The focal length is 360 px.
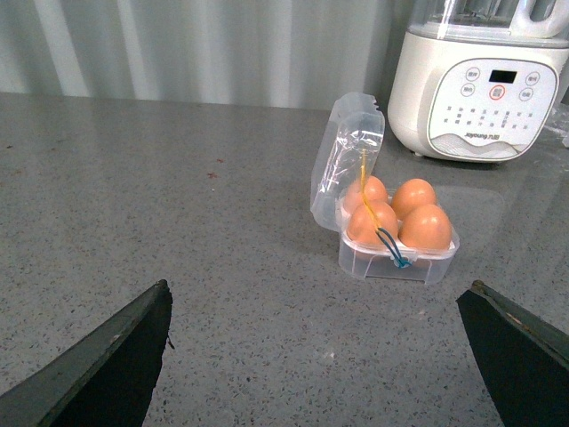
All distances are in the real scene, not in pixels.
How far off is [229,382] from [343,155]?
6.83 inches

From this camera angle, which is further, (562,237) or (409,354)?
(562,237)

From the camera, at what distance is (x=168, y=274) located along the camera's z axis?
11.67 inches

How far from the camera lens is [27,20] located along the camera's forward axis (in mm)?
672

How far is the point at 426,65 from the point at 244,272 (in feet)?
1.238

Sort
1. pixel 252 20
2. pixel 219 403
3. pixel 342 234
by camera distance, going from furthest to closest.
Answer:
pixel 252 20 → pixel 342 234 → pixel 219 403

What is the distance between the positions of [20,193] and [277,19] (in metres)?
0.523

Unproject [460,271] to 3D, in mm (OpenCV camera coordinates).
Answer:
(161, 48, 320)

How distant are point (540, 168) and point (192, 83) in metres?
0.645

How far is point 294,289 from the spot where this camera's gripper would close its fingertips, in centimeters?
19.1

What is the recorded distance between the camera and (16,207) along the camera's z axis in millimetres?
373

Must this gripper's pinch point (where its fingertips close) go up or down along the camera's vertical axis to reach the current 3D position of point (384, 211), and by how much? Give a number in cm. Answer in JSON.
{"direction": "up", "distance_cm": 2.8}

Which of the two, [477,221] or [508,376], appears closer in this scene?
[508,376]

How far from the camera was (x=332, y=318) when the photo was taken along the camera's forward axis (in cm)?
26.5

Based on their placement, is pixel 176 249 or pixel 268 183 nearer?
pixel 176 249

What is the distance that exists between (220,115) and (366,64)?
30.6cm

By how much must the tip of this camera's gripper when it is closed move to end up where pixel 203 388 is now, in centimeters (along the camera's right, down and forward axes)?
(-5.8, 8.1, 11.2)

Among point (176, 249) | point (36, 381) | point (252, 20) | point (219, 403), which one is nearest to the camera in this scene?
point (36, 381)

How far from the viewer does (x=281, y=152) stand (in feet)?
1.769

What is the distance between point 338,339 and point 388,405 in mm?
53

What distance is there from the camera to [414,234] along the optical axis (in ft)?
0.941

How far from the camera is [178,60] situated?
0.705 m

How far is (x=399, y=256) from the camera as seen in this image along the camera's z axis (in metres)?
0.279

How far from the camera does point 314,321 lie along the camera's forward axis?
0.262 m

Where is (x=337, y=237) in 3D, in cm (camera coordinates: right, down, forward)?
(5.4, 1.8, 35.7)

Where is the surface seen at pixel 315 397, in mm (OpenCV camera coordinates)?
(19, 107, 212)

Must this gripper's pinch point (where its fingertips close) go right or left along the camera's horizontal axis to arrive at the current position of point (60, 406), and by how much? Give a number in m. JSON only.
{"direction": "left", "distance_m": 0.046}
